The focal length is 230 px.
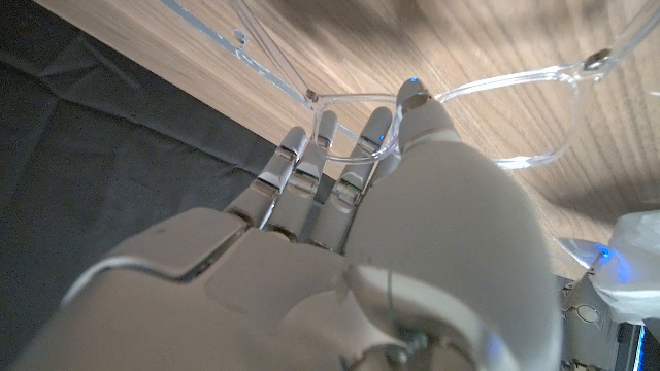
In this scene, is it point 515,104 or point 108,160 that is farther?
point 108,160

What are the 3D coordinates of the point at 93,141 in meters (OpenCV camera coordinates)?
(-0.402, -0.080, 0.383)

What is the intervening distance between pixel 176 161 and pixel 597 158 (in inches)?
22.33

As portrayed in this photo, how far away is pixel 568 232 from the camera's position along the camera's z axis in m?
0.320

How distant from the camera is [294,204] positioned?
0.118m

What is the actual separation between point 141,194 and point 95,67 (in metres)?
0.202

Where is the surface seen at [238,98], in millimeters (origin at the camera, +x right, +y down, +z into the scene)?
(-146, -134, 350)

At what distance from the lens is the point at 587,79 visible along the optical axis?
123 mm

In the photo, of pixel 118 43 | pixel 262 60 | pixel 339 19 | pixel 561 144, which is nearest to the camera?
pixel 339 19

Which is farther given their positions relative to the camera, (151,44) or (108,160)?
(108,160)

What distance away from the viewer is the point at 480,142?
0.212m

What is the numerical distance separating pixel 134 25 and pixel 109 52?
18.3 cm

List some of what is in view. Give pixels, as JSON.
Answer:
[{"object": "glasses", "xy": [485, 114]}]

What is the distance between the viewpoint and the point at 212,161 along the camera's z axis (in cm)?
46.8

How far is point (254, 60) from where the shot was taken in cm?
23.5

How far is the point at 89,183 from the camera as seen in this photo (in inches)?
15.11

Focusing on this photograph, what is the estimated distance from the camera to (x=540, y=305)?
46mm
